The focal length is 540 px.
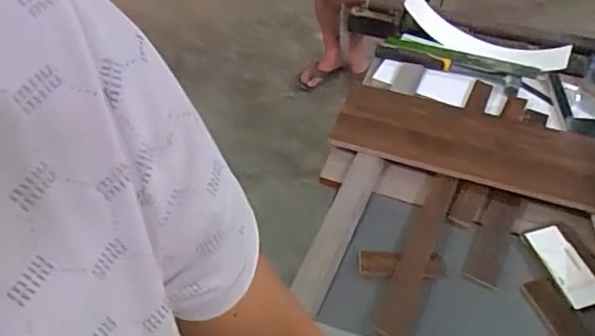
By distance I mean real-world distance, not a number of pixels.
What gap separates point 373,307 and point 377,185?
0.720ft

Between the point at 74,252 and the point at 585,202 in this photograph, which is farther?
the point at 585,202

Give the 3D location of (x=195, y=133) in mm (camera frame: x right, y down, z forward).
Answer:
(-50, -17, 266)

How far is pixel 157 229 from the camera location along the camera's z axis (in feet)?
0.827

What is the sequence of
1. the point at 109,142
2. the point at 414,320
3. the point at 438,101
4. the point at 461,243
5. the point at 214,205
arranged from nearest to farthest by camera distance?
the point at 109,142
the point at 214,205
the point at 414,320
the point at 461,243
the point at 438,101

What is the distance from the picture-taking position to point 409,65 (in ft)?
3.412

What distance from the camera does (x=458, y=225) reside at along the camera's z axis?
0.802 metres

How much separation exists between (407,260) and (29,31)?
24.91 inches

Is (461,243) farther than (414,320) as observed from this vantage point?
Yes

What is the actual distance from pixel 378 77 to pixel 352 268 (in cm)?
42.0

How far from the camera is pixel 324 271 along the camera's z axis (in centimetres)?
75.1

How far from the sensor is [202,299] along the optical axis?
0.302 m

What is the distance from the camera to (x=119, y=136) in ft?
0.750

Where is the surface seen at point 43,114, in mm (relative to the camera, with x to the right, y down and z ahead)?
(-96, -20, 208)

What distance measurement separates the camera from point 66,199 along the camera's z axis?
0.710ft

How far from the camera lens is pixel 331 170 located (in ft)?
2.920

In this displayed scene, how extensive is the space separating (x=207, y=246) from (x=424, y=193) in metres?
0.610

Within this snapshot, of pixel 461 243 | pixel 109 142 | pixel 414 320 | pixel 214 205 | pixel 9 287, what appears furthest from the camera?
pixel 461 243

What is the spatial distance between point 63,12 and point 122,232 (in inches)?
3.65

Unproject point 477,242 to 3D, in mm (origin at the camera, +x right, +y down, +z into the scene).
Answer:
(259, 107, 779)

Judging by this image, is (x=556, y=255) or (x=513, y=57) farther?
(x=513, y=57)

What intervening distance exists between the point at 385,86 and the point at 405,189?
9.64 inches

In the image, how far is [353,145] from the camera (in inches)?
35.14
